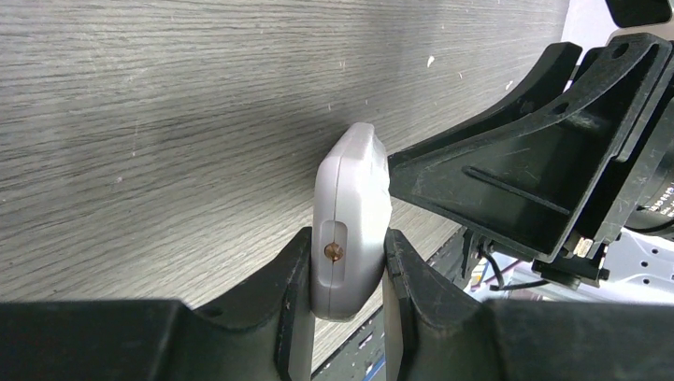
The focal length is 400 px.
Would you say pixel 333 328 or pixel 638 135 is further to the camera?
pixel 333 328

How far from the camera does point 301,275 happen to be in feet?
0.329

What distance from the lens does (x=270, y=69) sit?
168 millimetres

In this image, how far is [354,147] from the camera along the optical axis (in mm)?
126

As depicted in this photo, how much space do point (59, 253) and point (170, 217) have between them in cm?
3.6

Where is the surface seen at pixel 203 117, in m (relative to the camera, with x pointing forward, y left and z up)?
(0.149, 0.049, 0.027)

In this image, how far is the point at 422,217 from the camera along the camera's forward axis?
0.352m

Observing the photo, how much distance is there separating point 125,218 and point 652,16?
24.2 centimetres

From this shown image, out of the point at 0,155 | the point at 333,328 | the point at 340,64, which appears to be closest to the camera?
the point at 0,155

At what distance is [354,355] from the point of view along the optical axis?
0.313 meters

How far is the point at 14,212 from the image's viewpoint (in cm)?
11.1

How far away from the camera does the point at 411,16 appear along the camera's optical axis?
0.247 m

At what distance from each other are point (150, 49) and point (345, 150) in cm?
6.9

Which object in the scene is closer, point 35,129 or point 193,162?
point 35,129

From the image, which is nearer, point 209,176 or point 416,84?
point 209,176

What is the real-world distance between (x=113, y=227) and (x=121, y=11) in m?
0.066

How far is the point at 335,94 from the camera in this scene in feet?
0.683

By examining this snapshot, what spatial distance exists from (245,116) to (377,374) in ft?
0.930

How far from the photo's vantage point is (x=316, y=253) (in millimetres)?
110

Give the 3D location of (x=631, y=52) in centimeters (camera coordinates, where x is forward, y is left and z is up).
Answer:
(15.4, -11.7, 5.5)

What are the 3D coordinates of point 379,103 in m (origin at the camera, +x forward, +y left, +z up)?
(0.244, -0.026, 0.053)

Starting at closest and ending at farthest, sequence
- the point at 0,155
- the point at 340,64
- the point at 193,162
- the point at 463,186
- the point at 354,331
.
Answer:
the point at 0,155
the point at 193,162
the point at 463,186
the point at 340,64
the point at 354,331
